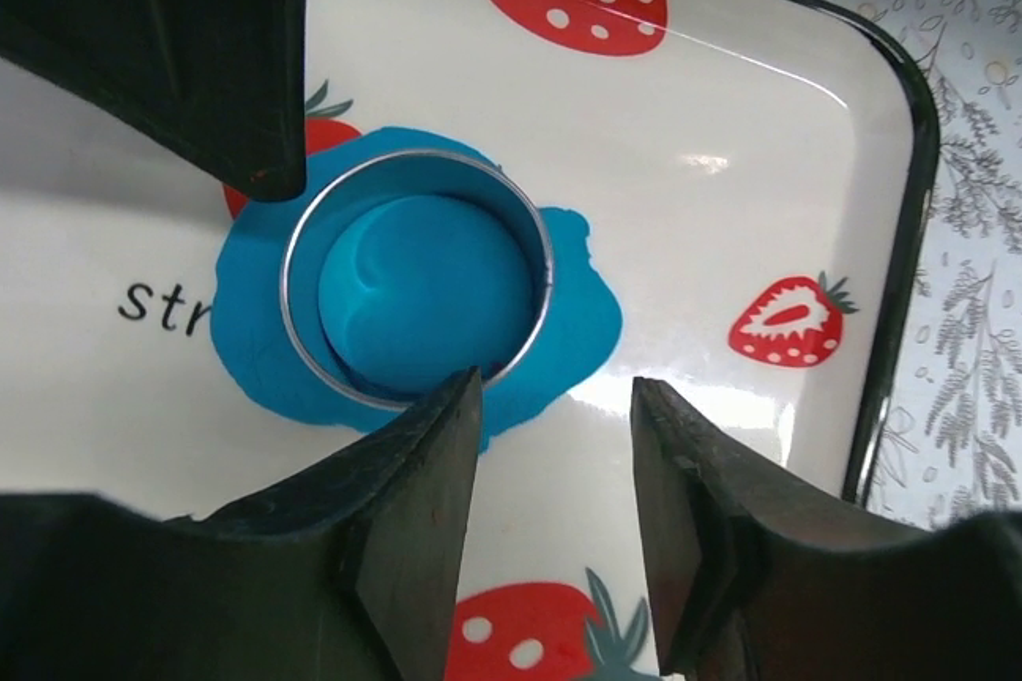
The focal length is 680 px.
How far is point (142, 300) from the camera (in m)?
0.201
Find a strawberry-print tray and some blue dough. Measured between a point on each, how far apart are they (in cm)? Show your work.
Strawberry-print tray: at (699, 114), depth ≈ 23.2 cm
Blue dough: at (426, 295), depth ≈ 21.1 cm
Gap across the image ≈ 10.9 cm
Depth gap = 23.2 - 21.1 = 2.1 cm
Straight-line distance = √(gap across the image² + depth gap²) = √(10.9² + 2.1²) = 11.1 cm
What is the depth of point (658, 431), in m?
0.107
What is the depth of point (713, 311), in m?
0.223
